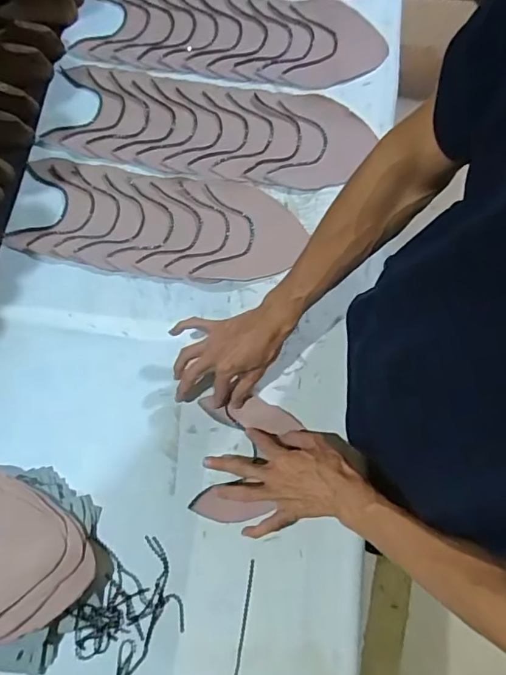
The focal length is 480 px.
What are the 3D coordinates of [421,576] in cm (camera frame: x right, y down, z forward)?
(14.9, 21.1, 42.4)

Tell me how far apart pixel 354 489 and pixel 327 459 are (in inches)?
2.05

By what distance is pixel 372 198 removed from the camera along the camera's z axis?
446 mm

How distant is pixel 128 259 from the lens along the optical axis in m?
0.719

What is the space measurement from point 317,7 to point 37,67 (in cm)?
48.1

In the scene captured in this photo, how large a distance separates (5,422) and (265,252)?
0.443 m

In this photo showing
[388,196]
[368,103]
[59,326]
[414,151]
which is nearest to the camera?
[414,151]

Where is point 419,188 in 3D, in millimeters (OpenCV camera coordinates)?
(148, -132, 425)

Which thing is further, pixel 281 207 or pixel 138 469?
pixel 281 207

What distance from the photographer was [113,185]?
0.751 meters

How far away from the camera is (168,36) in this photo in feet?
2.664

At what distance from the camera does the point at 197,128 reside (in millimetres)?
769

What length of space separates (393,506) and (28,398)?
1.676 feet

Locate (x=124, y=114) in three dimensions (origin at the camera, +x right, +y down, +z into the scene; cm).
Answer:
(-20.9, -36.3, 77.9)

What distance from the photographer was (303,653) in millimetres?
596

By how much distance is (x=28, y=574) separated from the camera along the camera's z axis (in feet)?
1.911

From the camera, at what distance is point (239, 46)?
2.619 feet

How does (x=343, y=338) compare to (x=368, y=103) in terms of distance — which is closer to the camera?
(x=343, y=338)

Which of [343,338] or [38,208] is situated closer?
[343,338]

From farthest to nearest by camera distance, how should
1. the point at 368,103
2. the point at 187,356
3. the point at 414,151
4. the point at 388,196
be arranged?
the point at 368,103, the point at 187,356, the point at 388,196, the point at 414,151

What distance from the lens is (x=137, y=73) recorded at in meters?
0.788

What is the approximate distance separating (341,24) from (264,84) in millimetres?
179

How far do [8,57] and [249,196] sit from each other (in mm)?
453
